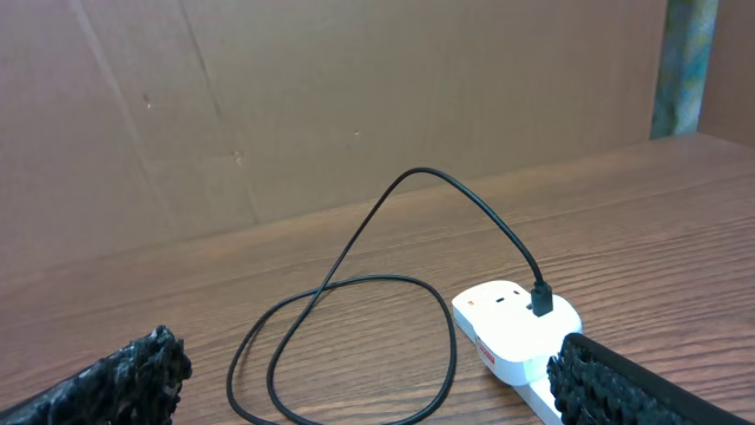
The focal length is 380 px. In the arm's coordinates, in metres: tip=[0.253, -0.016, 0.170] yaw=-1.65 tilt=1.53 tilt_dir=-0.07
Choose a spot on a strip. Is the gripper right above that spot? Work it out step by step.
Strip: pixel (513, 334)
Where the gripper would land: below the image
Offset right in the image: about 0.069 m
Offset up in the image: about 0.125 m
Image right, in the arm's axes = (cos(yaw), sin(yaw)) = (cos(-1.65), sin(-1.65)) = (-0.079, -0.997)
Image up, in the arm's axes = (-sin(yaw), cos(yaw)) = (0.997, -0.079)
Move = offset right * image right + offset up * image up = 0.069 * (-0.079, -0.997) + 0.125 * (0.997, -0.079) = (0.119, -0.079) m
New position = tip + move = (0.253, -0.016) + (0.119, -0.079) = (0.372, -0.095) m
Distance to move = sqrt(0.119^2 + (-0.079)^2) = 0.143 m
Lined up (within 0.02 m)? 0.143 >= 0.02, so no
